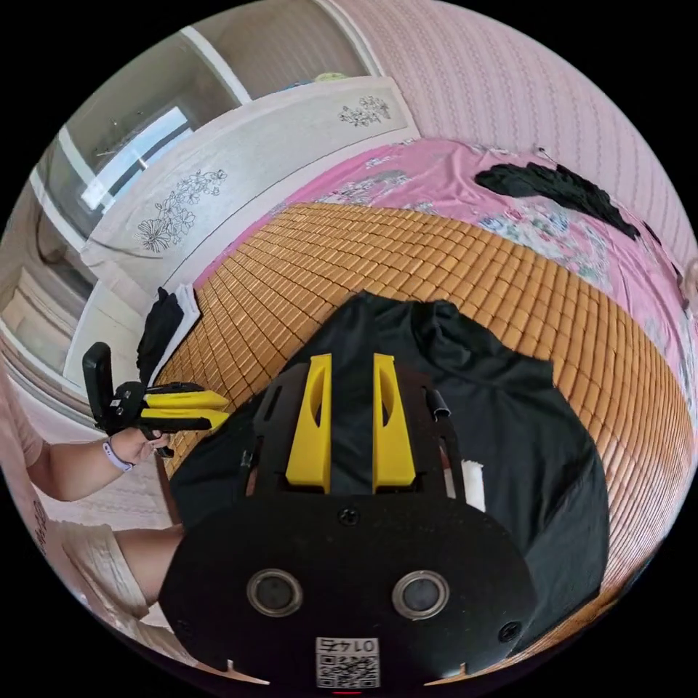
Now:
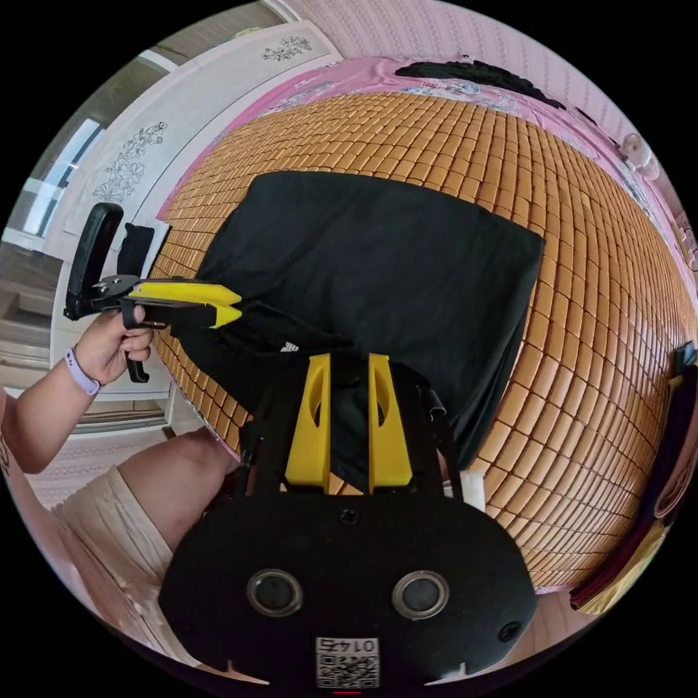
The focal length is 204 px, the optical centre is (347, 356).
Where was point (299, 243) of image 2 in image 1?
hidden
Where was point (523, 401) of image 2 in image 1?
out of view
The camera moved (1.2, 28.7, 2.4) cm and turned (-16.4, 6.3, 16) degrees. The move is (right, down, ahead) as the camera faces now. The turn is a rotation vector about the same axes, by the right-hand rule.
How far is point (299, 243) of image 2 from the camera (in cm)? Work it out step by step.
In image 1: hidden, so can't triangulate
Estimated depth ~ 23.8 cm
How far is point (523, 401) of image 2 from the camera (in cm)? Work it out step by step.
In image 1: out of view, so can't triangulate
Estimated depth ~ 15.5 cm
